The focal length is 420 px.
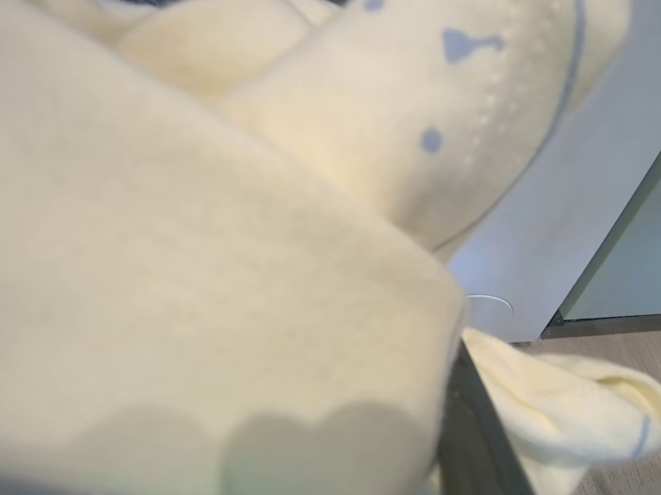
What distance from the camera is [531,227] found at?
1.109 ft

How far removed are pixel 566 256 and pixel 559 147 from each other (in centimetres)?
13.1

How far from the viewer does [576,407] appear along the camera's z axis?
0.08 m

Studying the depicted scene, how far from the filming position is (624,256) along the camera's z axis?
36.7cm

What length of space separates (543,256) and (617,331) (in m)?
0.28

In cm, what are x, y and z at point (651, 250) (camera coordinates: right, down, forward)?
(31.1, 0.4, 36.0)

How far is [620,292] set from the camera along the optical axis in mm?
413

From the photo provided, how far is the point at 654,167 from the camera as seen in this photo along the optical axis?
28.5 centimetres

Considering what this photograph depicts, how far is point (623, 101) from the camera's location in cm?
24.4

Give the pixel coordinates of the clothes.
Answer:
[115, 246]

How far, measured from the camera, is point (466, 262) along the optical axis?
377mm

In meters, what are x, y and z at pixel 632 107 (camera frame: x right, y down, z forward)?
(0.199, -0.094, 0.246)

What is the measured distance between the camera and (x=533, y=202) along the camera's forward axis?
31.6 centimetres
